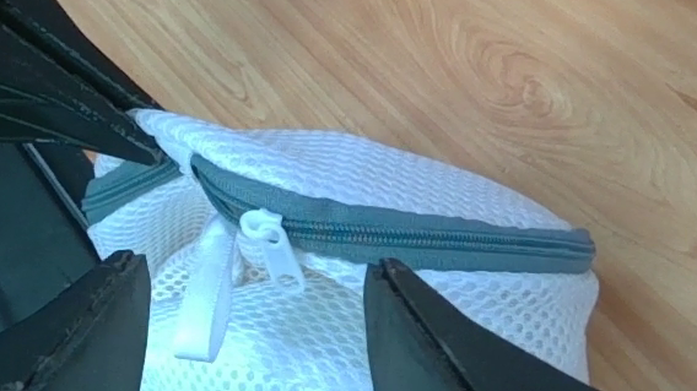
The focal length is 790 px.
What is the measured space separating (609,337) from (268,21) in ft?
0.674

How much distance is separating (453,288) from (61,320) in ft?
0.348

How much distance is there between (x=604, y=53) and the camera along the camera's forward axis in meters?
0.322

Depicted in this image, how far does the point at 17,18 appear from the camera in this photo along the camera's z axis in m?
0.178

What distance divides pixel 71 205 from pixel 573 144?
245 mm

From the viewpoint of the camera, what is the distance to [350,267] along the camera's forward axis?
18.3 cm

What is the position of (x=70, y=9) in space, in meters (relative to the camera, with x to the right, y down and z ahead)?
(-0.156, -0.105, 0.426)

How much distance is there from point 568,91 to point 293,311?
0.174 meters

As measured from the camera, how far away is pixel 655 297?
11.76 inches

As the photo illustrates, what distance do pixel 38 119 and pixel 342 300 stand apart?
9.5 centimetres

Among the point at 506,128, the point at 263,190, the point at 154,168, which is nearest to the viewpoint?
the point at 263,190

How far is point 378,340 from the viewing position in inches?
5.04

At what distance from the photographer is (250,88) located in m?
0.374

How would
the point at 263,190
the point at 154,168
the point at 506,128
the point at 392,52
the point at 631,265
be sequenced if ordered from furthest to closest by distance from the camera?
1. the point at 392,52
2. the point at 506,128
3. the point at 631,265
4. the point at 154,168
5. the point at 263,190

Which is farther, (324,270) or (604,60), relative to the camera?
(604,60)

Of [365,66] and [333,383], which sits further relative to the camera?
[365,66]

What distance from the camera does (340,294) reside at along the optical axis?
7.77 inches

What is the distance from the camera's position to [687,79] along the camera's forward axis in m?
0.310

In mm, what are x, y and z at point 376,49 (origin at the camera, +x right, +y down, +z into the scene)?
(12, -65, 356)

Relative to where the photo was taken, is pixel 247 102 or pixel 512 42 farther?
pixel 247 102

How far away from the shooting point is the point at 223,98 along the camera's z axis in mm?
378

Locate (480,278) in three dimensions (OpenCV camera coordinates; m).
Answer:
(0.030, 0.020, 0.192)

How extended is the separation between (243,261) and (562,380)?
0.378ft
